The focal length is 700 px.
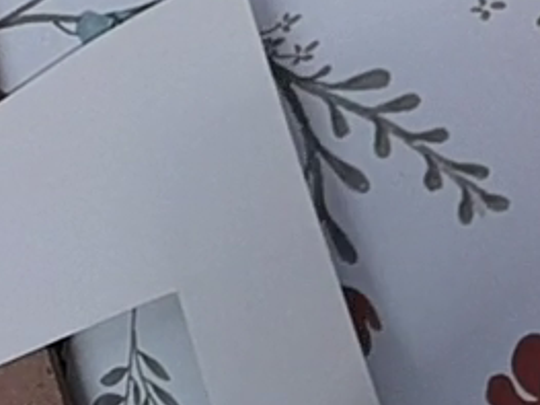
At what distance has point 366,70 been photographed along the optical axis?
0.358 feet

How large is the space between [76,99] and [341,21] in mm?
53

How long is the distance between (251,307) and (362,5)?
2.05 inches

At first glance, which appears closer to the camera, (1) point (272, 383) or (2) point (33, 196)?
(1) point (272, 383)

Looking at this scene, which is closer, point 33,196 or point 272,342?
point 272,342

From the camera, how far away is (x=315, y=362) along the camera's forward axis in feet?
0.343

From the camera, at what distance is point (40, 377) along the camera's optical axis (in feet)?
0.404

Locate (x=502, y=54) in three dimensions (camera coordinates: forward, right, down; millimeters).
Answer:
(101, 35, -23)

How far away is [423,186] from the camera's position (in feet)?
0.336

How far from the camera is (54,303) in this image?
125 millimetres

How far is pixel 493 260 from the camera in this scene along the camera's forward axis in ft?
0.316

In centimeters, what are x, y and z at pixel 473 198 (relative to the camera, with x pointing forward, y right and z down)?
(9.9, 3.0, -0.1)

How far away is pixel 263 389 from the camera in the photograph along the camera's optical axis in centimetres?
10.7

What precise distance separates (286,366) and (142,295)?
0.095ft

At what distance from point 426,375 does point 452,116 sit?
0.127ft

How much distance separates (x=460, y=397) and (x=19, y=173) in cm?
9.3

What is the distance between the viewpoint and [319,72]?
0.369 ft

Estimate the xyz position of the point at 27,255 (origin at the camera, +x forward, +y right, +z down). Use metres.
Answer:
(0.129, -0.047, 0.010)

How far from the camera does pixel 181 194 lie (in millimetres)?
118

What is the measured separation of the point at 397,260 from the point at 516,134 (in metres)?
0.026
